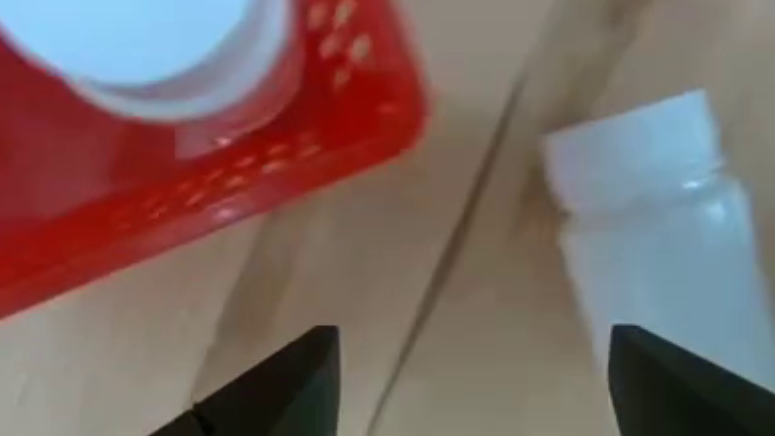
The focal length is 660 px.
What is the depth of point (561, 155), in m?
0.138
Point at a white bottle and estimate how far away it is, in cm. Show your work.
Location: (657, 236)
Opposite edges: (574, 281), (754, 239)
Apparent size = sqrt((754 - 574)^2 + (281 - 239)^2) = 185 px
Actual size: about 3.8 cm
Distance from the camera = focal length * actual size / apparent size = 660 * 3.8 / 185 = 13.6 cm
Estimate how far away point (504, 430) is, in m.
0.168
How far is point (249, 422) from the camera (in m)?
0.071
